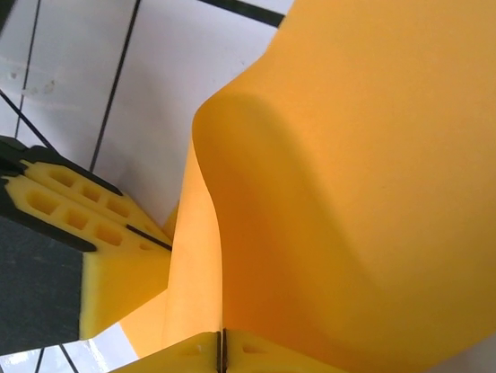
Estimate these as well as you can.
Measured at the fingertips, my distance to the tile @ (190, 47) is 4.2 in.
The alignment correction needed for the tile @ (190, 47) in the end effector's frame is 0.4 in left and 2.8 in up.
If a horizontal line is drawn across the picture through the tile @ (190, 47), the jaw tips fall below it.
